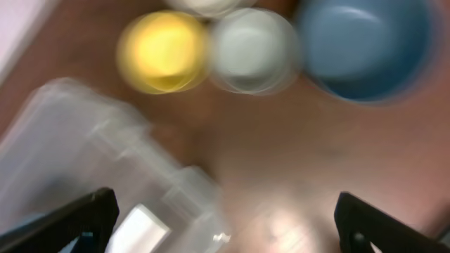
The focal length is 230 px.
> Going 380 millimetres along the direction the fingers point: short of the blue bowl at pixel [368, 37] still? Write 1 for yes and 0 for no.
0
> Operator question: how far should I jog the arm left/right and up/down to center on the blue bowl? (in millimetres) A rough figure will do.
Right: 219 millimetres; up: 50 millimetres
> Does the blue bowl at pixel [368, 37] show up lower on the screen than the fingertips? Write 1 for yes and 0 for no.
0
